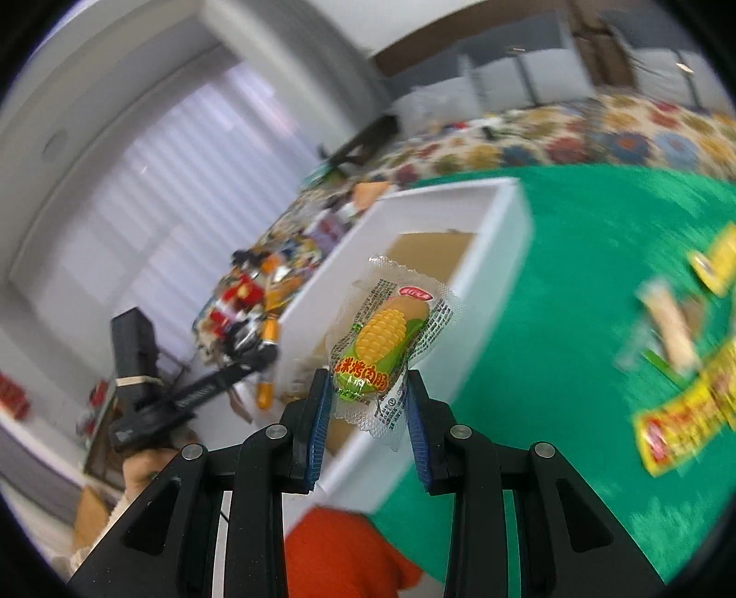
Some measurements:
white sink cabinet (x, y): not visible
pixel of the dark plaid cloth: not in frame
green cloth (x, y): column 552, row 368
